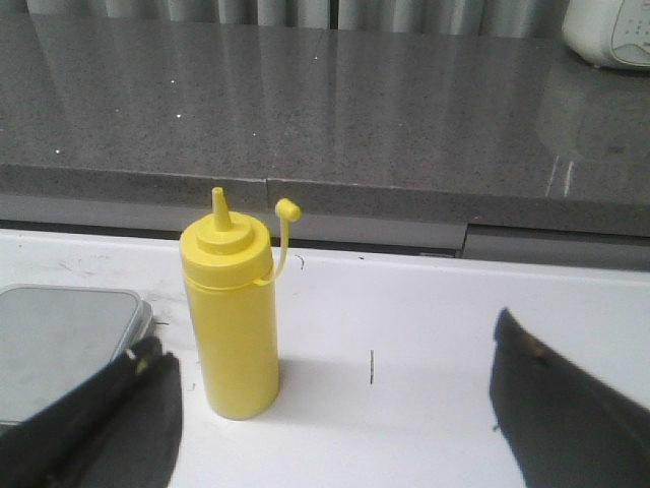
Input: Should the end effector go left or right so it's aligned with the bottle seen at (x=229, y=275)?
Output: left
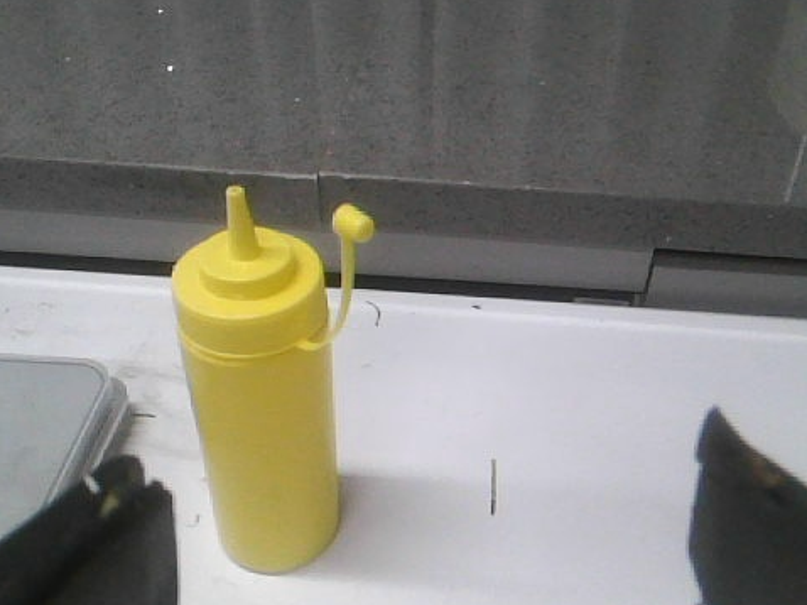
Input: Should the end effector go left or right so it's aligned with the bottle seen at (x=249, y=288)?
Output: left
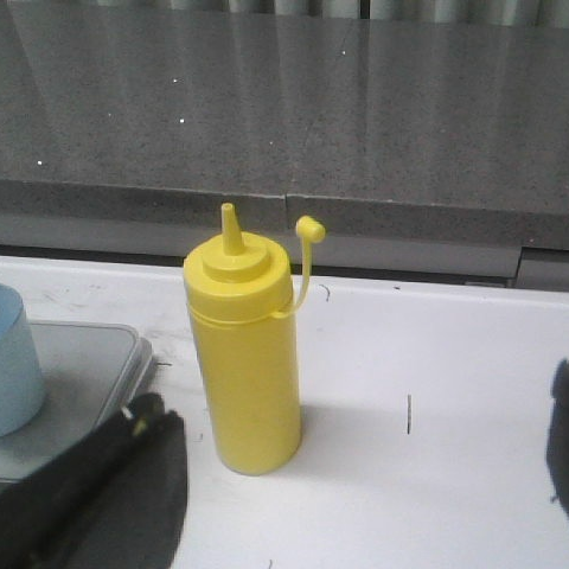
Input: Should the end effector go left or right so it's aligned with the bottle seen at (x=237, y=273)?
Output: left
